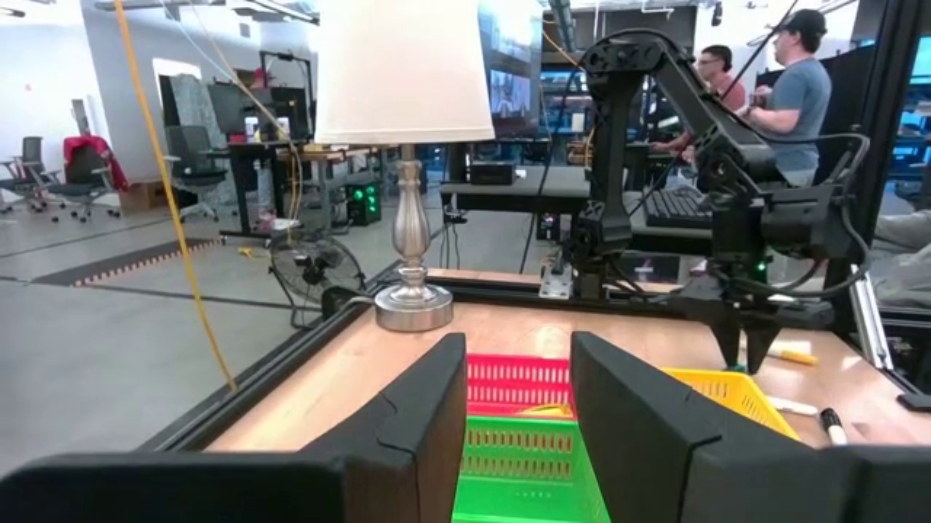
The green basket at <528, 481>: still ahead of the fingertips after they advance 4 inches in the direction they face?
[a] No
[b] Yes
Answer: b
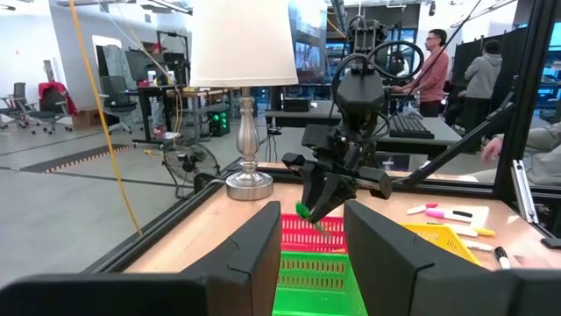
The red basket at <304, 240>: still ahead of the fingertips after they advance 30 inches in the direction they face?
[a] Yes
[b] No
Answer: b
